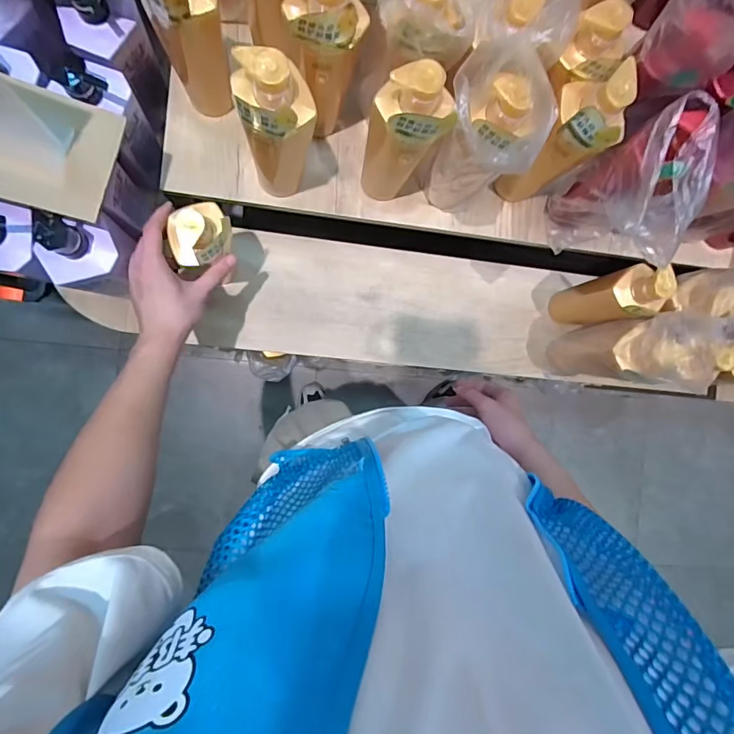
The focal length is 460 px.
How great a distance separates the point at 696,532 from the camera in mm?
1693

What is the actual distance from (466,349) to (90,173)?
0.609 metres

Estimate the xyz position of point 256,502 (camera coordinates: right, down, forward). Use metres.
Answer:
(-0.100, 0.123, 0.422)

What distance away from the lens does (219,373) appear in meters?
1.452

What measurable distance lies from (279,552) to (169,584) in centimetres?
9.4

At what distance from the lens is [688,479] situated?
1.682m

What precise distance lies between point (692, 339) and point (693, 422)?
1282mm

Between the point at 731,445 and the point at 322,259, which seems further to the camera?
the point at 731,445

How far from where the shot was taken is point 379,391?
159.0 cm

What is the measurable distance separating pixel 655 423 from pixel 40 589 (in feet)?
6.012

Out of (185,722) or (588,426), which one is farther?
(588,426)

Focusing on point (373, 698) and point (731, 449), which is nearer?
point (373, 698)

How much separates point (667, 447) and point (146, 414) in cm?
178.1

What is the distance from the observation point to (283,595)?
237 millimetres

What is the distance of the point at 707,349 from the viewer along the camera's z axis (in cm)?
62.2

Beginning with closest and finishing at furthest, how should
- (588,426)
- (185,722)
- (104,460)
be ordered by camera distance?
(185,722), (104,460), (588,426)

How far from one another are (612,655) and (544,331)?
2.279 ft

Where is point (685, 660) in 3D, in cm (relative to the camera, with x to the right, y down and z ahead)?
(15.7, 14.5, 22.9)

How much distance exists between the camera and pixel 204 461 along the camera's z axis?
1445 millimetres

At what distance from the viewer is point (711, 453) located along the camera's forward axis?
167.2 centimetres

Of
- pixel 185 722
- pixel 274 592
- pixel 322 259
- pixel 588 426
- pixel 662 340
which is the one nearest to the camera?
pixel 185 722

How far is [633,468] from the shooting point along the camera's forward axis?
5.475 ft

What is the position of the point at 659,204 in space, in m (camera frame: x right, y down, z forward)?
(0.339, -0.188, 0.538)
